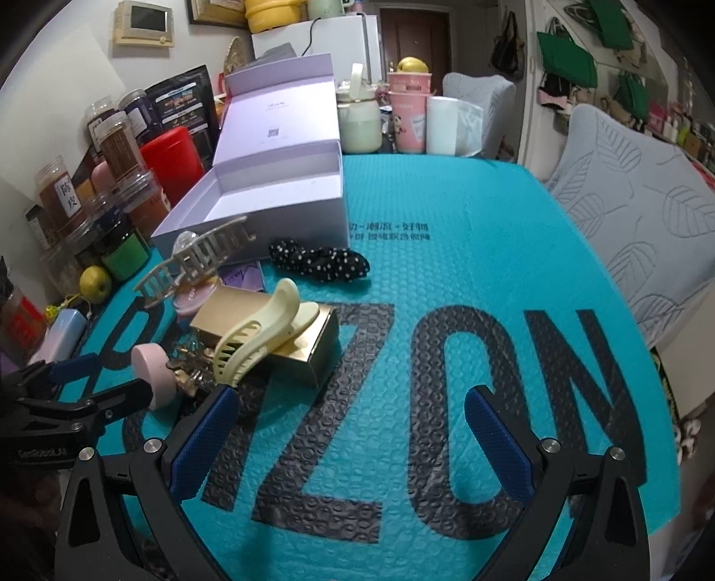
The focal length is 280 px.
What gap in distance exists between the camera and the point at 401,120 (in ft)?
1.435

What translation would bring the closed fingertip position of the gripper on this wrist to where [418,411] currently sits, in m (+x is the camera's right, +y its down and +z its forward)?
(0.040, 0.030, 0.030)

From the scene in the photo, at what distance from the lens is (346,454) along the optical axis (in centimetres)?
14.5

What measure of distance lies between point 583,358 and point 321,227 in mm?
263

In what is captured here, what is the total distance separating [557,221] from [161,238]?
1.612ft

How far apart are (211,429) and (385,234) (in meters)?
0.252

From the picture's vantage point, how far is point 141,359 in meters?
0.147

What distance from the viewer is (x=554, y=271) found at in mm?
226

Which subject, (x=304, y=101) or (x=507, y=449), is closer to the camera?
(x=507, y=449)

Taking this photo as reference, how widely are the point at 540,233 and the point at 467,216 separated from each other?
0.095 metres

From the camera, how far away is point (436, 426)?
5.96 inches

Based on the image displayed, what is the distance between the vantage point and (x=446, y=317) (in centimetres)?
20.6

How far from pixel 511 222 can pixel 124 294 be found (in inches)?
19.96

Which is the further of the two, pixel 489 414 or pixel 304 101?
pixel 304 101

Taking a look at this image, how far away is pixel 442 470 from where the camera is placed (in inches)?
5.16

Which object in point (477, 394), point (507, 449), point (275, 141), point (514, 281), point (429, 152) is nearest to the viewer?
point (507, 449)

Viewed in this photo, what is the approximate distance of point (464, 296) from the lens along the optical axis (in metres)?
0.219

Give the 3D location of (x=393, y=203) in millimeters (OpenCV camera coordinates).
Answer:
(53, -129, 331)

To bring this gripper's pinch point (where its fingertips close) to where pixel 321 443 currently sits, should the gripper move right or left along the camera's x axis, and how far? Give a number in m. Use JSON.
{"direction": "left", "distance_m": 0.020}

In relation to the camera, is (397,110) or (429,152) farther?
(429,152)

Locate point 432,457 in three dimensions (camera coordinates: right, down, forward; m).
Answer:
(0.047, 0.089, 0.138)

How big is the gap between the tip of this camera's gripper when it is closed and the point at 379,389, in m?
0.050

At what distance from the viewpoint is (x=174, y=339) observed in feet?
0.707

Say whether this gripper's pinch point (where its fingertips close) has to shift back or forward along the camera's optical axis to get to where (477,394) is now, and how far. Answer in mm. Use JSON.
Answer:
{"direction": "back", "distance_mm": 31}

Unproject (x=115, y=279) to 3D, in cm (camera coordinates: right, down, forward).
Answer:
(-34.1, -3.8, 28.6)

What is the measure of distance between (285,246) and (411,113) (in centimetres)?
39.1

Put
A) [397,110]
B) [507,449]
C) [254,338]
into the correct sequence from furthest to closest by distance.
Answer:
[397,110], [254,338], [507,449]
